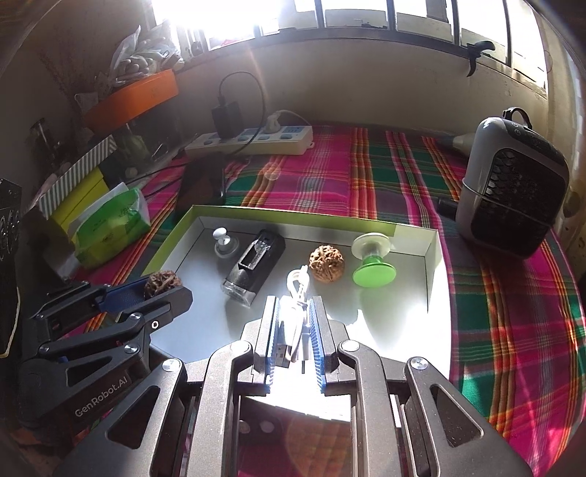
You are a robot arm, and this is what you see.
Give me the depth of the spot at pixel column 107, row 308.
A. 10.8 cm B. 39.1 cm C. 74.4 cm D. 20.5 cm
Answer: A
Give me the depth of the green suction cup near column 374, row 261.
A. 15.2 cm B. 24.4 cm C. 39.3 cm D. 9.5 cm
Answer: A
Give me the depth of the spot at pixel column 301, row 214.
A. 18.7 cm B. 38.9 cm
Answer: A
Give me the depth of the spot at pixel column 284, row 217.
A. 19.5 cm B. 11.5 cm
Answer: A
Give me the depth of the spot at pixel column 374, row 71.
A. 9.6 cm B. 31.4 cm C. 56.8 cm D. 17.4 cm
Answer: B
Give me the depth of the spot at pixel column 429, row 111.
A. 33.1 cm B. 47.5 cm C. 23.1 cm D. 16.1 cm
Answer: A
